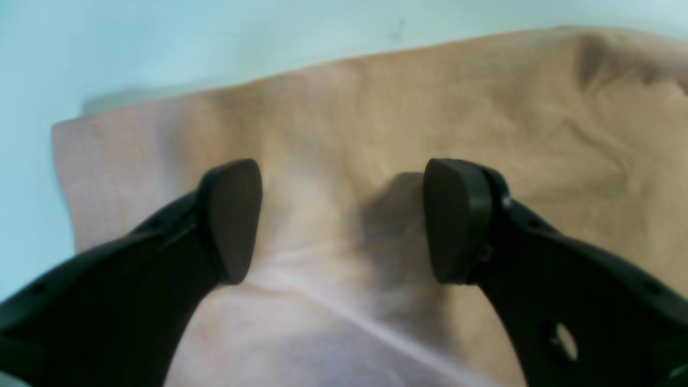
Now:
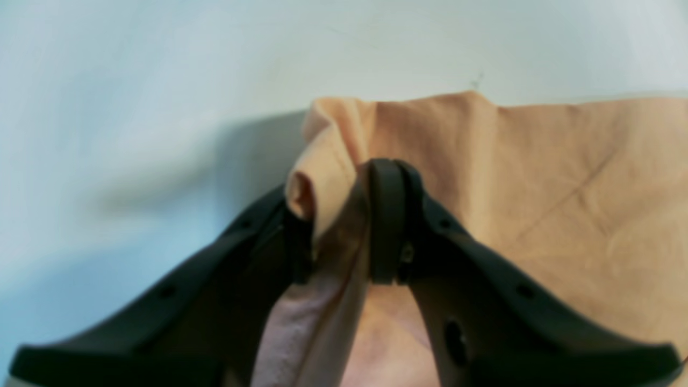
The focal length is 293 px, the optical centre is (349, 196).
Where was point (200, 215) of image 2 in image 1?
hidden
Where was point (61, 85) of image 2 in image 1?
[22, 161]
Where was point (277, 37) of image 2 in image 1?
[176, 62]
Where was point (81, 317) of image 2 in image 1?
hidden
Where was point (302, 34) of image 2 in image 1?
[198, 51]
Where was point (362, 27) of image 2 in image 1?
[253, 22]
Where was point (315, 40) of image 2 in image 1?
[210, 51]
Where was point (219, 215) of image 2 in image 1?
hidden
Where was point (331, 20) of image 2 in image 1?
[223, 26]
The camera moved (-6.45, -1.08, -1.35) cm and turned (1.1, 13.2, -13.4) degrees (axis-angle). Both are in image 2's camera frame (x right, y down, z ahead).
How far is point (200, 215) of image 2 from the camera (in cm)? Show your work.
Match in image 1: hidden, so can't triangulate
Estimated depth ≈ 11.6 cm
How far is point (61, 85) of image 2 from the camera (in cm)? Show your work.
Match in image 1: (22, 161)
Lens distortion: too large to triangulate
Estimated depth ≈ 11.4 cm
